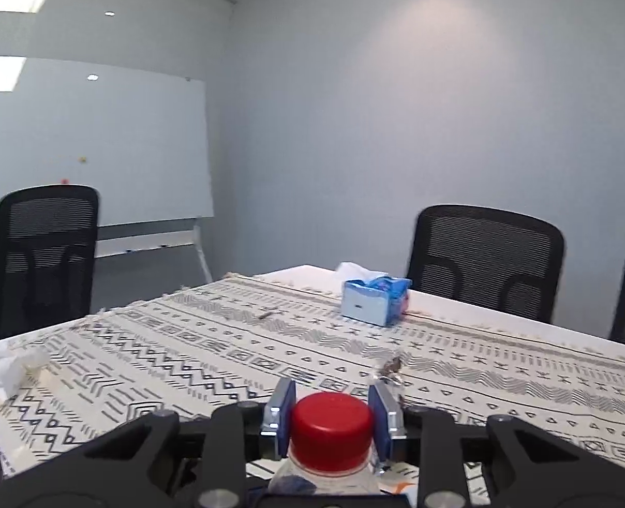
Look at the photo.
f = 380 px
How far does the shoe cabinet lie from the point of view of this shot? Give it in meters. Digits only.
not in frame
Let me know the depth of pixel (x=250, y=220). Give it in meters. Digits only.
2.39
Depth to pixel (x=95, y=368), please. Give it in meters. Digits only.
0.47
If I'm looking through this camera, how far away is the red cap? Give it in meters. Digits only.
0.10
